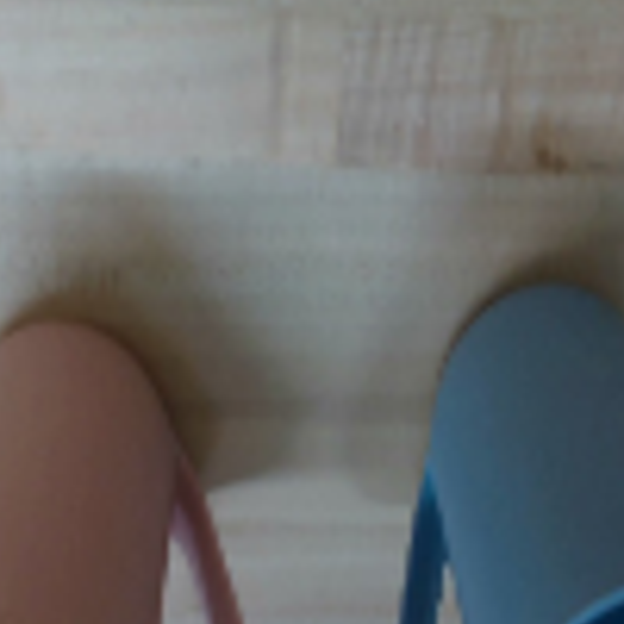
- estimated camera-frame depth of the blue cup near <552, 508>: 19.1 centimeters
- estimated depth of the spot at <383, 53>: 22.3 centimeters
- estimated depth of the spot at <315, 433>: 26.9 centimeters
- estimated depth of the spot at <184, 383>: 25.8 centimeters
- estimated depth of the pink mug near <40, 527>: 18.9 centimeters
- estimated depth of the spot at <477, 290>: 25.2 centimeters
